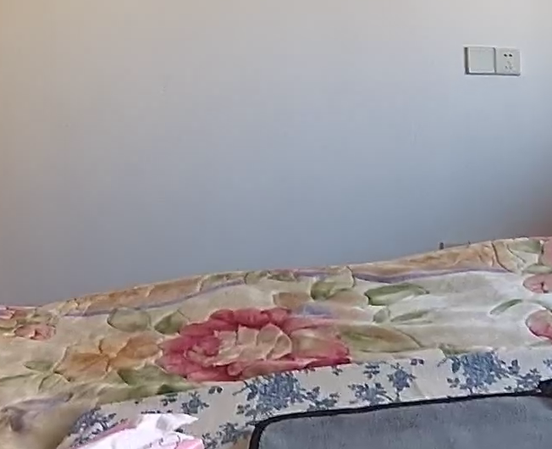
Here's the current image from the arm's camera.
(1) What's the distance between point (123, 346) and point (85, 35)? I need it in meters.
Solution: Approximately 1.202 m.
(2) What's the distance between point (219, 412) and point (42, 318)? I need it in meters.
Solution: Approximately 0.546 m.
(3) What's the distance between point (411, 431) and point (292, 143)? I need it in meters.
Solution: Approximately 1.383 m.
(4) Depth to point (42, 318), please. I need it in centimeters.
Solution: Roughly 105.1 cm.
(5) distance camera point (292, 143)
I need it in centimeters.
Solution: Maybe 184.8 cm.
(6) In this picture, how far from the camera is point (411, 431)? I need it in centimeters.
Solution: 53.3 cm or so.
